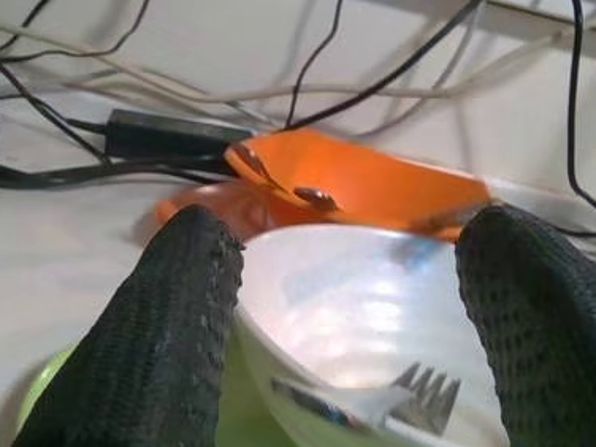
### If you stretched a string from the point at column 474, row 260 straight to the point at column 118, row 236, how long would it be in cm? Leave out the unit.
33.7

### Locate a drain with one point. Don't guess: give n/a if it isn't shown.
n/a

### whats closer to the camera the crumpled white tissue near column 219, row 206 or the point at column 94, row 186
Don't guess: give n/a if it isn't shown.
n/a

